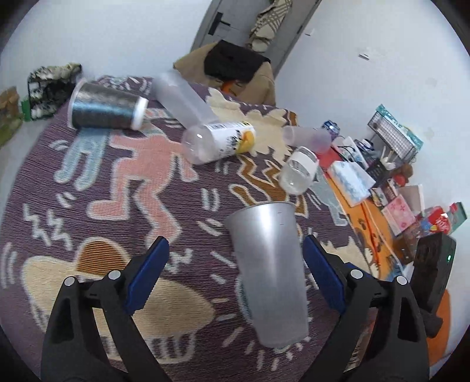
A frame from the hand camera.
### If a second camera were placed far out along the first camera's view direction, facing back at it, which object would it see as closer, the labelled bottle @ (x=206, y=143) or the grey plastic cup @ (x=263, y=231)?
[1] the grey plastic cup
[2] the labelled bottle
[2] the labelled bottle

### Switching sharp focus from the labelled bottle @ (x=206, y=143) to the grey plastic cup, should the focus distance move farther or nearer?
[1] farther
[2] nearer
[2] nearer

